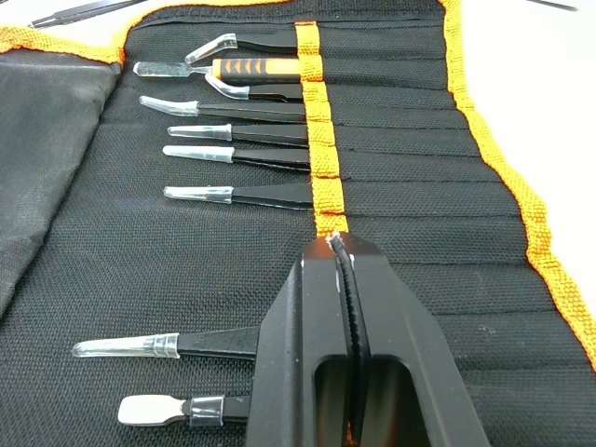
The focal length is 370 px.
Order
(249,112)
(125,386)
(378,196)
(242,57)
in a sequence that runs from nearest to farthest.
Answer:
1. (125,386)
2. (378,196)
3. (249,112)
4. (242,57)

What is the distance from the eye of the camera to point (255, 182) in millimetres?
129

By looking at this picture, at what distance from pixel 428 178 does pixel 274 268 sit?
6.4 centimetres

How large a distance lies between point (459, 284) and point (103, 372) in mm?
98

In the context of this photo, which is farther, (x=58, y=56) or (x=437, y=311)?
(x=58, y=56)

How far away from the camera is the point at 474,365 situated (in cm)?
9.2

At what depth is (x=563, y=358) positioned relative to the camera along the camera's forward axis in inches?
3.71

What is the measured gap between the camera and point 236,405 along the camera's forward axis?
0.278 feet

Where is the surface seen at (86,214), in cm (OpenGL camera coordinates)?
(-6.8, 0.2, -11.6)

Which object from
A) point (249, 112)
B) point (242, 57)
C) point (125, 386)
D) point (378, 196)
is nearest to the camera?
point (125, 386)

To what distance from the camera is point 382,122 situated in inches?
5.81

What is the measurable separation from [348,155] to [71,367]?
10.6 centimetres

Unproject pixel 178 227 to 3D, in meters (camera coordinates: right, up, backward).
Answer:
(-0.037, -0.002, -0.114)

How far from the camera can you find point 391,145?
138 mm

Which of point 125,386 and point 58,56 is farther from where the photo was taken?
point 58,56

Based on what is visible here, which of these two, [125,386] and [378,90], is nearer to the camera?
[125,386]

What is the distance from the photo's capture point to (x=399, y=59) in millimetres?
173

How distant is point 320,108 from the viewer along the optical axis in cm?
14.9

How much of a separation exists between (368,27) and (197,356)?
0.17 metres

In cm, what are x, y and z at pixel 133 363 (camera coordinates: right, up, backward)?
(-4.1, -3.5, -9.1)

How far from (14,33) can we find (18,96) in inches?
1.64

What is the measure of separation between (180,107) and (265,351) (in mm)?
119

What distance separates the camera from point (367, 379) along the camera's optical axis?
0.06 metres
